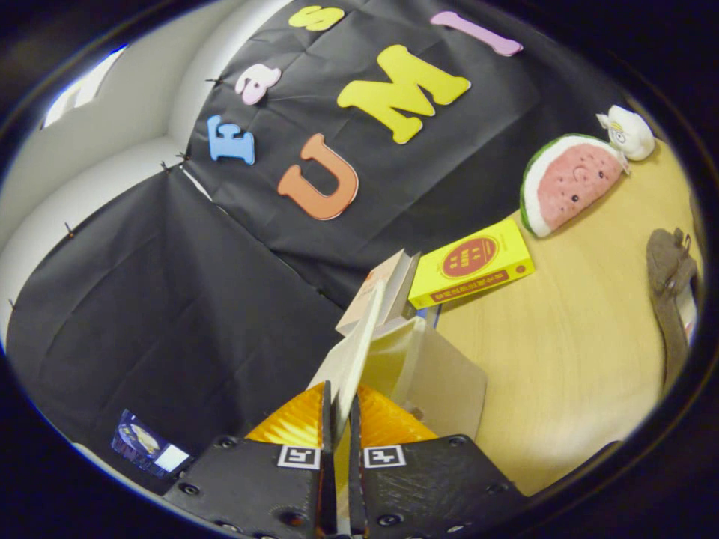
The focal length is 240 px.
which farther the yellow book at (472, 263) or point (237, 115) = point (237, 115)
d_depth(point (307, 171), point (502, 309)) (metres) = 0.47
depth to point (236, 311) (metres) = 0.90
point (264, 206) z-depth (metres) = 1.00
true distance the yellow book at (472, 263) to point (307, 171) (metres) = 0.70
